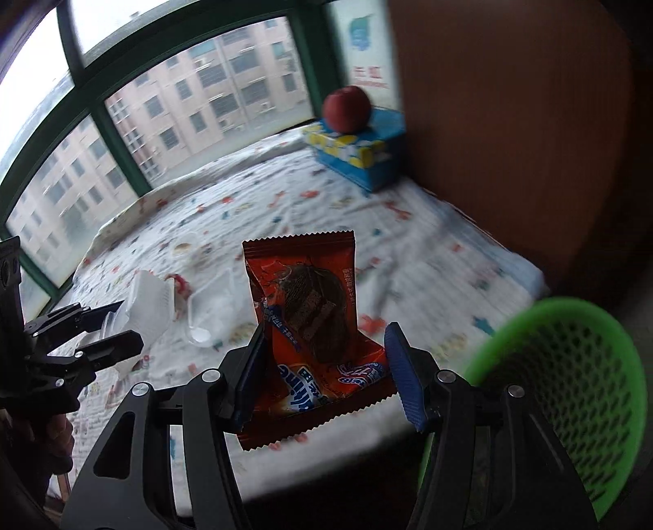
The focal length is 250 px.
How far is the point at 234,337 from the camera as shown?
0.955 ft

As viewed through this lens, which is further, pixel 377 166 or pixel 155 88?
pixel 155 88

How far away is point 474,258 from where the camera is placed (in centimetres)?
26.9

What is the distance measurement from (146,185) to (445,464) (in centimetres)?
82.6

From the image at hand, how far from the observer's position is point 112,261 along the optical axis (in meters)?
0.528

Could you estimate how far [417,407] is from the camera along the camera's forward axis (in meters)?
0.070

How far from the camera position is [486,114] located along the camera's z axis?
0.642 ft

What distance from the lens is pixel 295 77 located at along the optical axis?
2.006ft

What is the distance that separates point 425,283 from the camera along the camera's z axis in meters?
0.271

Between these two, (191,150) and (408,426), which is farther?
(191,150)

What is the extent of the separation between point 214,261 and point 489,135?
440mm

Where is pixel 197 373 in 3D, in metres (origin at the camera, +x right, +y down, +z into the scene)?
(-0.167, 0.140, 0.266)

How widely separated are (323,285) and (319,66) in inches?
29.07

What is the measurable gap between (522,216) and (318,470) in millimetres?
338

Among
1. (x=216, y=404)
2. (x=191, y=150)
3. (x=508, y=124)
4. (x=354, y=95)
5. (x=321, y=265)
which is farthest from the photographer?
(x=191, y=150)

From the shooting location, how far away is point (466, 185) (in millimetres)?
290

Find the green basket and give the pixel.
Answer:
[571,379]

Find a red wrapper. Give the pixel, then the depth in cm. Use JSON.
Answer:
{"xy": [309, 321], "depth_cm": 11.3}

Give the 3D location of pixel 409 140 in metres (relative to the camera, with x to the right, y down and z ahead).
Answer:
(0.124, -0.191, 0.344)
